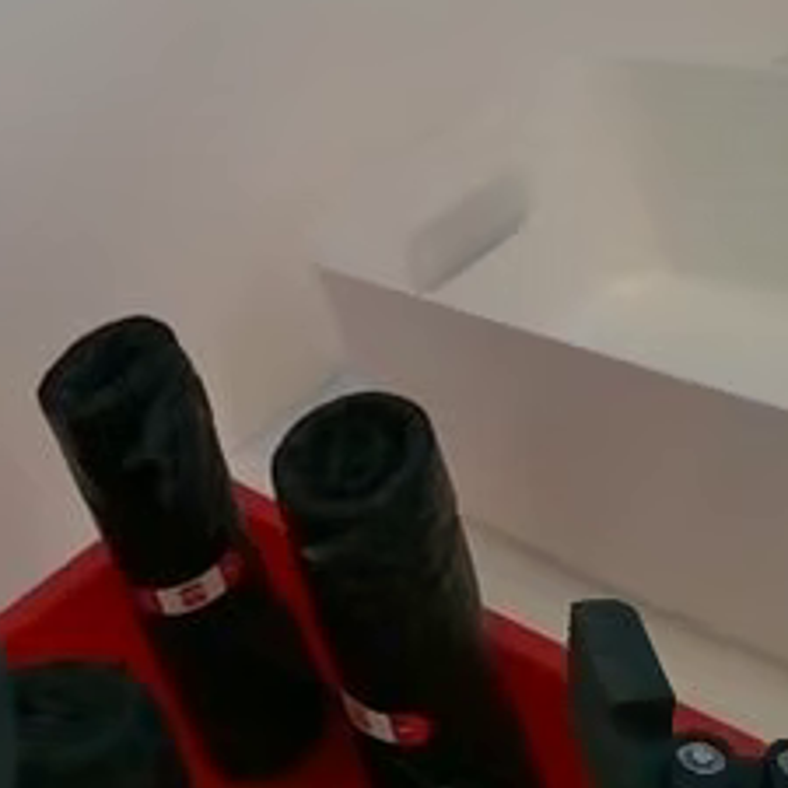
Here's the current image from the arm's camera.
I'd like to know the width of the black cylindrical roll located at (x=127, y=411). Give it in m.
About 0.037 meters.

